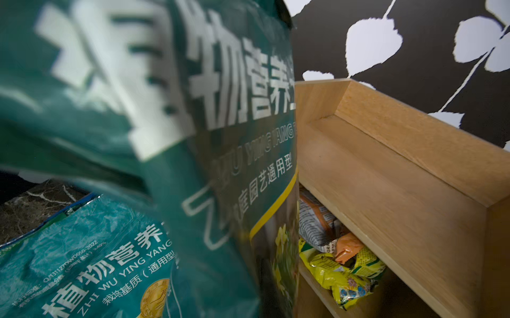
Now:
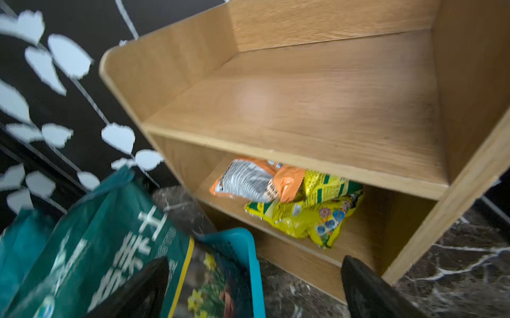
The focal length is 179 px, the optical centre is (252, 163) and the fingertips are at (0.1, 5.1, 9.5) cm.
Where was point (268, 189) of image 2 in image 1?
[329, 245]
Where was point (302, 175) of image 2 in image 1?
[357, 251]
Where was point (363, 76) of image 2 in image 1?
[429, 213]
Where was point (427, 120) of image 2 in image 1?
[472, 284]
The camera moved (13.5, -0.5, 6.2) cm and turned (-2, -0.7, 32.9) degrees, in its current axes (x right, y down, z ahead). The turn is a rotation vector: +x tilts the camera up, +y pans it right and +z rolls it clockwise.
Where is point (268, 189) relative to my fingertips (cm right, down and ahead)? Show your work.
In image 1: (329, 245)
Lens distortion: small
Without the rotation = (329, 245) rotated by (2, 0.7, -32.9) degrees = (361, 183)
Shift in x = 361 − 268 = 93 px
Pixels from centre = 361 − 252 = 109 px
Depth = (focal length × move right − pixels from centre × move ahead) / shift = (179 × 13.5 − 109 × 6.2) / 93 = (2416.5 − 675.8) / 93 = 1740.7 / 93 = 18.7 cm
Right of the camera = (x − centre x) × depth / focal length = (268 − 252) × 18.7 / 179 = 1.7 cm
Down from the camera = (y − centre y) × depth / focal length = (189 − 163) × 18.7 / 179 = 2.7 cm
From the fingertips = (right, down, depth) − fingertips = (1.7, 2.7, 18.7) − (0.1, 5.1, 9.5) = (1.6, -2.4, 9.2) cm
Between the fingers? no
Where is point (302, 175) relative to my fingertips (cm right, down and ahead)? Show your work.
In image 1: (357, 251)
Lens distortion: small
Without the rotation = (357, 251) rotated by (2, 0.7, -32.9) degrees = (388, 173)
Shift in x = 388 − 302 = 86 px
Pixels from centre = 388 − 252 = 136 px
Depth = (focal length × move right − pixels from centre × move ahead) / shift = (179 × 13.5 − 136 × 6.2) / 86 = (2416.5 − 843.2) / 86 = 1573.3 / 86 = 18.3 cm
Right of the camera = (x − centre x) × depth / focal length = (302 − 252) × 18.3 / 179 = 5.1 cm
Down from the camera = (y − centre y) × depth / focal length = (175 − 163) × 18.3 / 179 = 1.2 cm
From the fingertips = (right, down, depth) − fingertips = (5.1, 1.2, 18.3) − (0.1, 5.1, 9.5) = (5.0, -3.9, 8.8) cm
Between the fingers? no
